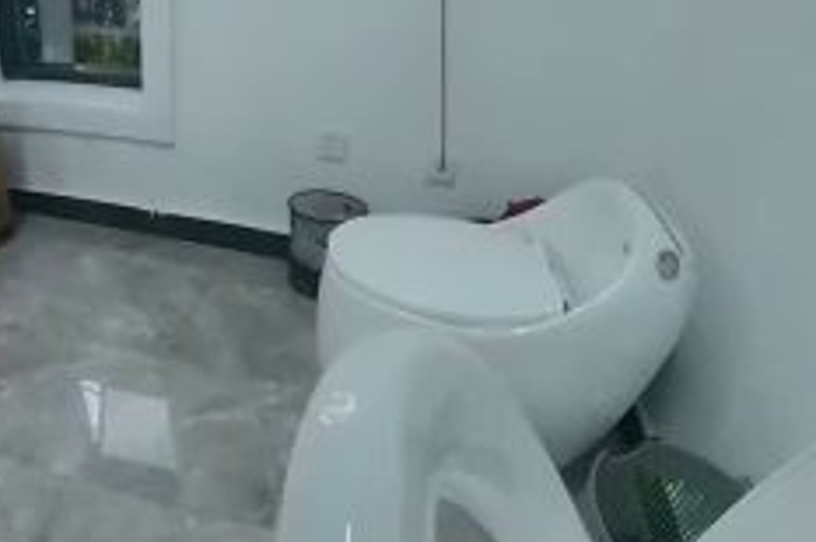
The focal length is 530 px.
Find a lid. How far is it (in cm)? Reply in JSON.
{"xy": [457, 274], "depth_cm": 91.8}
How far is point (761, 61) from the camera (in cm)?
87.0
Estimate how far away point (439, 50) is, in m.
1.352
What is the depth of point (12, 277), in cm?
149.1
